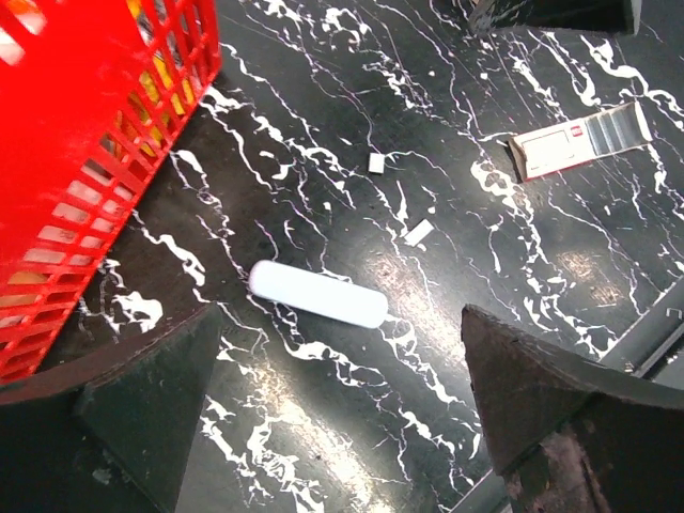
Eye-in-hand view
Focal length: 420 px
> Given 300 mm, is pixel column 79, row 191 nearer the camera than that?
Yes.
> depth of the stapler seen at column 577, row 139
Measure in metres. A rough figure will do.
Roughly 0.37 m.
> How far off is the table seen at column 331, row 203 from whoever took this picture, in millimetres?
Roughly 357 mm.
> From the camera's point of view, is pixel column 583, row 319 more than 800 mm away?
No.
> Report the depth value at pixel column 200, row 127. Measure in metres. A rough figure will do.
0.35 m from the camera.
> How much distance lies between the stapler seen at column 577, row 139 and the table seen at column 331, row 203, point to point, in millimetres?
Roughly 227 mm.
